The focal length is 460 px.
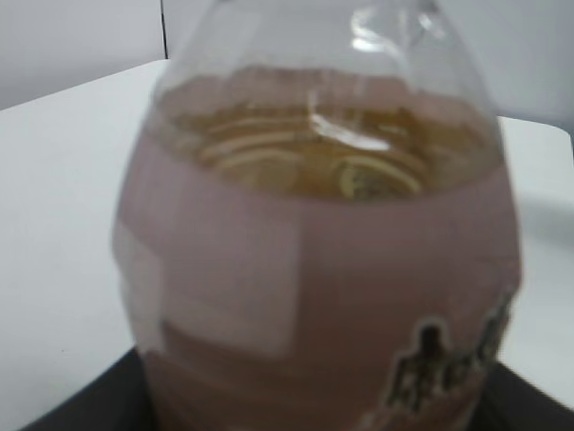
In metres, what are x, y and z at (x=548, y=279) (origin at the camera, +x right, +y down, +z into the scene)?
(0.139, 0.034, 0.248)

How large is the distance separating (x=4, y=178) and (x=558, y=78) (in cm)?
44.2

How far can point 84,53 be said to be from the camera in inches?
20.10

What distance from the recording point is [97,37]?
0.51m

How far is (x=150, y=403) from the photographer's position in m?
0.08

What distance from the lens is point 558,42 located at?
0.39m

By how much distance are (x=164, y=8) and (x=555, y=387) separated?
52.7cm

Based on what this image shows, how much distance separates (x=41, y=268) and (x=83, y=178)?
9.3cm

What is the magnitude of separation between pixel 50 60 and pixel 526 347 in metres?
0.50

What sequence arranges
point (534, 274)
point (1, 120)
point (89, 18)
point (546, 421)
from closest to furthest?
point (546, 421), point (534, 274), point (1, 120), point (89, 18)

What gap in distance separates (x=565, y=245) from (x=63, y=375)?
27.5cm

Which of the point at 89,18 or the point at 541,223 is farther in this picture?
the point at 89,18

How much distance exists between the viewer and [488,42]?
0.42 meters

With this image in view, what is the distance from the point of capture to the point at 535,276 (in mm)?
249

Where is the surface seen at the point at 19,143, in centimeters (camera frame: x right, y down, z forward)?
(-19.9, -5.4, 35.2)

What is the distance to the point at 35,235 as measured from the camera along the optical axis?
272mm

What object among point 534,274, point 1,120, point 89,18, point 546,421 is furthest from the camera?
point 89,18

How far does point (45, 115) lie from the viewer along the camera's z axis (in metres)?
0.40

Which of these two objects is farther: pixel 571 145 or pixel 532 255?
pixel 571 145

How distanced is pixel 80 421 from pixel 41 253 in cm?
22.0

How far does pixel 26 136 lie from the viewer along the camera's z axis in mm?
361

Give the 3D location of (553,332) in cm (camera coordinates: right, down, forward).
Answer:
(12.2, 5.4, 21.6)

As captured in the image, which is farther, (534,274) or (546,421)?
(534,274)
